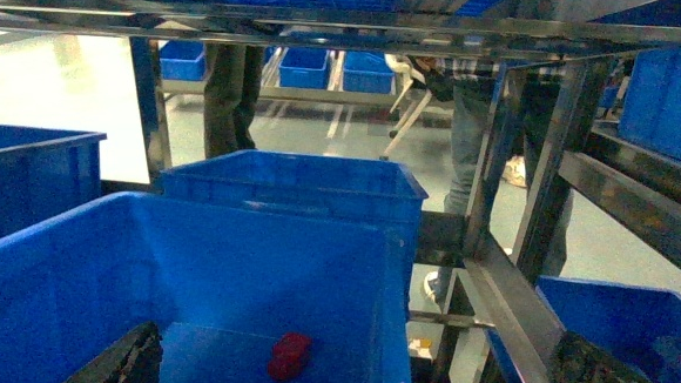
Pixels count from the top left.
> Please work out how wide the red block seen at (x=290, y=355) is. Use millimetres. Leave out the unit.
44
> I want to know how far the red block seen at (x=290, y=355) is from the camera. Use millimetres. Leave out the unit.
495
